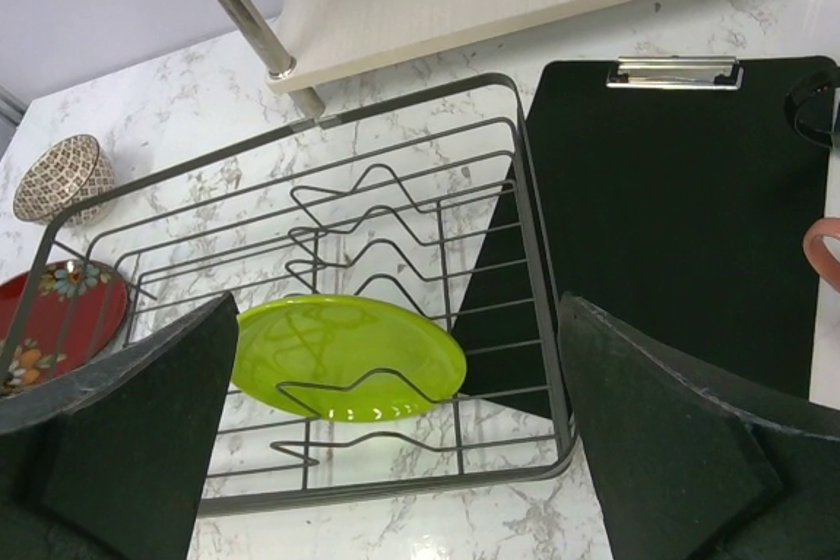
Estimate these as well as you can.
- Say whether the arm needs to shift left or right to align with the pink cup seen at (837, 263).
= right
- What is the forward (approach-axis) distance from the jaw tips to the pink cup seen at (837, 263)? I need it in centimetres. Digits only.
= 10.8
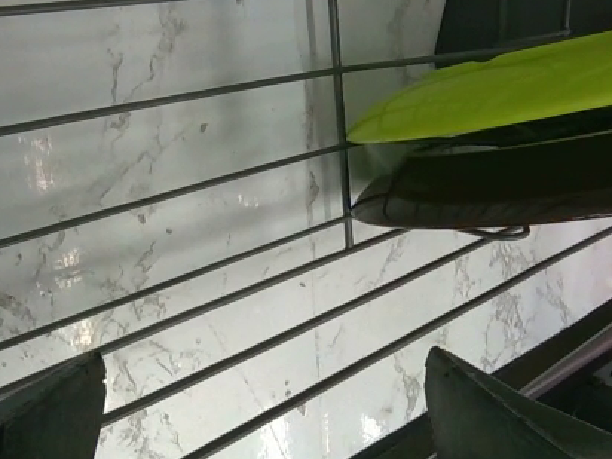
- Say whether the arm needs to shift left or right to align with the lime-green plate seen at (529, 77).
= right
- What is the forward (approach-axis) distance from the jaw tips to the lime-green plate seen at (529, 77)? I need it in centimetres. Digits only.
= 7.8
